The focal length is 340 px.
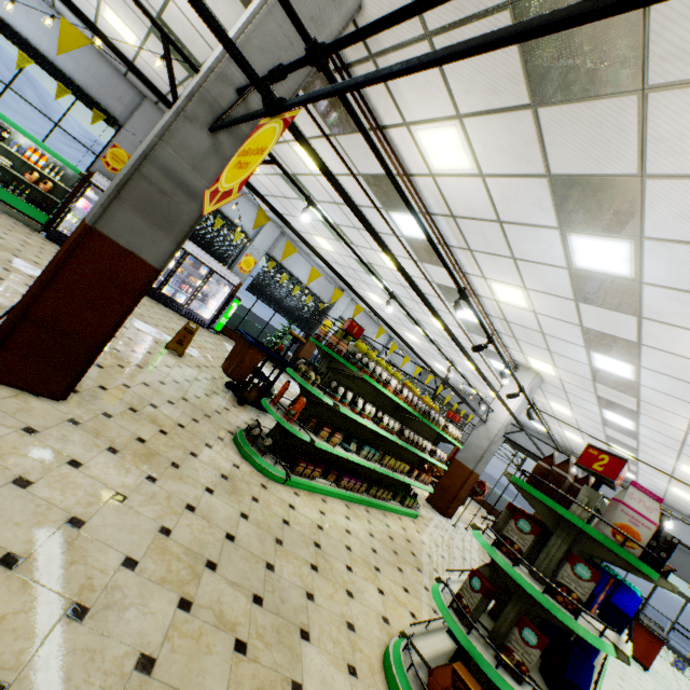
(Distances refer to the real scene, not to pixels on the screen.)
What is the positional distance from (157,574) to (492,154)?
528 cm

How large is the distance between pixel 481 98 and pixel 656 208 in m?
2.13

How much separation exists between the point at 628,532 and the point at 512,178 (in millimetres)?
3926

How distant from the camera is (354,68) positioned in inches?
173

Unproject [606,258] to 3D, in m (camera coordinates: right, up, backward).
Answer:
(3.45, 1.14, -4.55)

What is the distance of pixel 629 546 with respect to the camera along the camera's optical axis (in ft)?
8.02

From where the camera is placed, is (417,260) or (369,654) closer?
(369,654)

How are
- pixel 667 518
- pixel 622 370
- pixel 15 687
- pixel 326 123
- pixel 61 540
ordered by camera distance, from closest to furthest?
pixel 15 687, pixel 61 540, pixel 667 518, pixel 326 123, pixel 622 370

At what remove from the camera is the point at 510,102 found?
3516mm

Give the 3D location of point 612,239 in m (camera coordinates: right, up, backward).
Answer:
(3.28, 1.29, -4.22)

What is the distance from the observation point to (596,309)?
5.68 metres

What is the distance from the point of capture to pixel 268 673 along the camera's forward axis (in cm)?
216

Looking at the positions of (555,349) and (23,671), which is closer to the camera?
(23,671)

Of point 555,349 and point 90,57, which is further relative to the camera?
point 90,57

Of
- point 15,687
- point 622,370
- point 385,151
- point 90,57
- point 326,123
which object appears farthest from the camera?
point 90,57

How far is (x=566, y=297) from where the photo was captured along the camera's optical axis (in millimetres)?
5887

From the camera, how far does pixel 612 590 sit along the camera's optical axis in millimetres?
3035

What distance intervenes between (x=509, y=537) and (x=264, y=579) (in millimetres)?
2059

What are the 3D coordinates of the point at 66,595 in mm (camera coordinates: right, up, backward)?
(-1473, -1325, -1823)

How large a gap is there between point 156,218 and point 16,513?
2471mm

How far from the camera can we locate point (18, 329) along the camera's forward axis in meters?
2.91

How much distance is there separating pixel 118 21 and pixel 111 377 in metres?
7.93

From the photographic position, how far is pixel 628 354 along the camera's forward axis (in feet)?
20.5
